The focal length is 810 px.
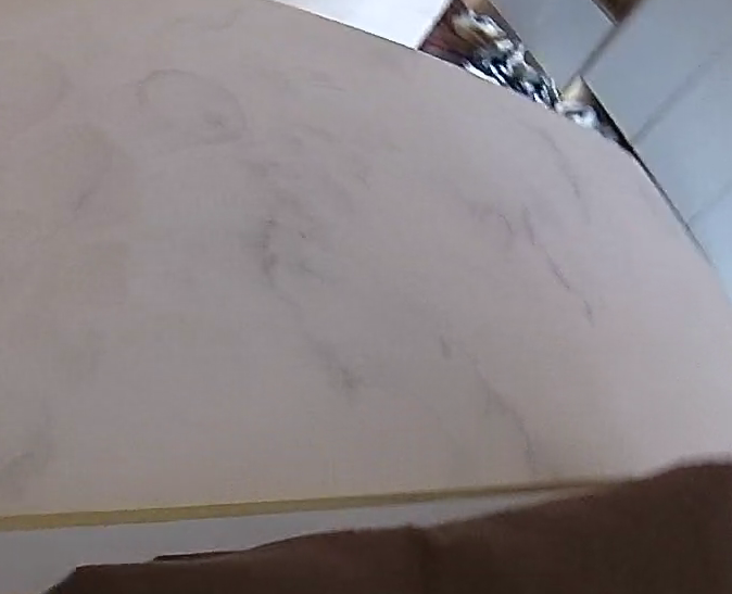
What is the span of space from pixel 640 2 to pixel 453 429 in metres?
2.338

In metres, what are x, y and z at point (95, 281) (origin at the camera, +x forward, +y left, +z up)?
(0.216, 0.073, 0.006)

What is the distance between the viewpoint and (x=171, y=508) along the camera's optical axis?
0.184 m

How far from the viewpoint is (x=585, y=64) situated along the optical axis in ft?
7.973

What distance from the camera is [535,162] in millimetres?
422

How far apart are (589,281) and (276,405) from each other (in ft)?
0.656

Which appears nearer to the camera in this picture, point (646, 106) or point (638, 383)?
point (638, 383)

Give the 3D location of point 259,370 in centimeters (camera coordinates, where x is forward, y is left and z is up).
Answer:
(22.7, 3.0, -2.0)

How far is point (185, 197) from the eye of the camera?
0.848 feet

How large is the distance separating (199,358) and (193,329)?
0.010 meters

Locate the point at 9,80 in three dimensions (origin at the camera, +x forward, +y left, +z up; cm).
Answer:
(25.5, 11.7, 7.8)

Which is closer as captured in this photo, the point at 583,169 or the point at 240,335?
the point at 240,335

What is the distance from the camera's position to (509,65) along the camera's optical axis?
2.543m

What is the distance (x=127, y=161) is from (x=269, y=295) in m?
0.065

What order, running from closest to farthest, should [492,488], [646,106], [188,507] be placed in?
[188,507] → [492,488] → [646,106]

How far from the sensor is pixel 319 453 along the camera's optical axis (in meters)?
0.219

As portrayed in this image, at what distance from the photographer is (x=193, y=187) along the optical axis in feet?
0.867

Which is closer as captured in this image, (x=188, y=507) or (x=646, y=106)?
(x=188, y=507)

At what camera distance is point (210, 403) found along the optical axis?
0.211m

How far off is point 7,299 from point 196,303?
5.5 centimetres

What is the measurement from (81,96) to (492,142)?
21.3 centimetres

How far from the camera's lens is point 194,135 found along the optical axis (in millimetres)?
284

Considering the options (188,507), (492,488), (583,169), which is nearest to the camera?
(188,507)
